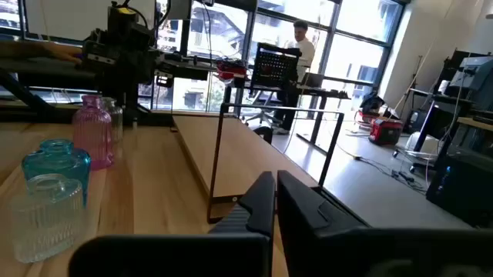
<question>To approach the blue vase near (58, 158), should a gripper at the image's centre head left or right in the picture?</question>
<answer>left</answer>
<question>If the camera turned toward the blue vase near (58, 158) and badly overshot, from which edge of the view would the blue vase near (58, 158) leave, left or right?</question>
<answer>right</answer>
